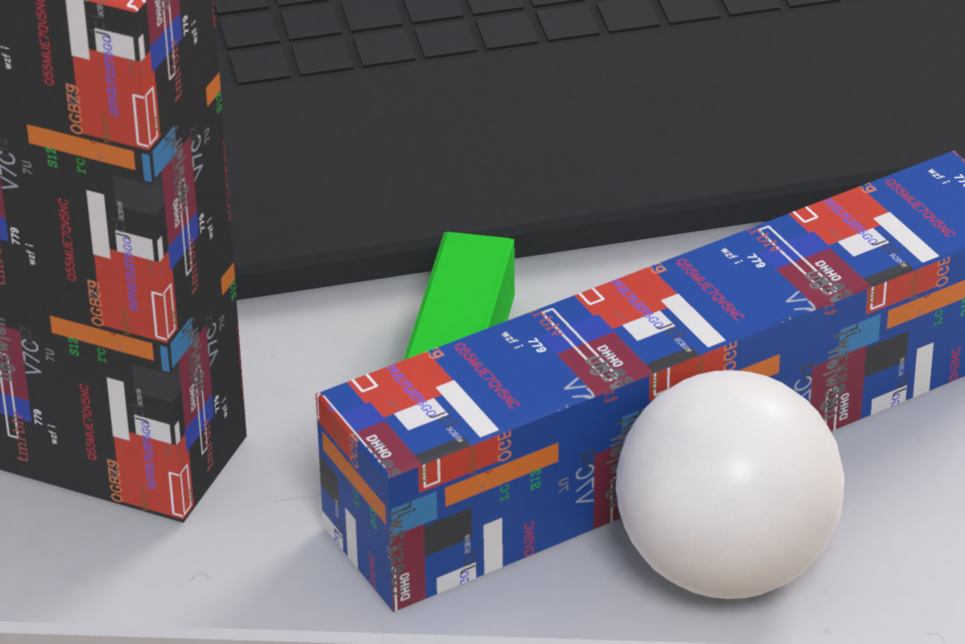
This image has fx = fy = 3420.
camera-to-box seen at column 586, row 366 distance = 86.3 cm
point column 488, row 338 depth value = 87.2 cm
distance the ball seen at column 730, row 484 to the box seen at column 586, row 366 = 5.7 cm
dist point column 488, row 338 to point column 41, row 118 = 13.0 cm
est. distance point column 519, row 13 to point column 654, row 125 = 7.0 cm
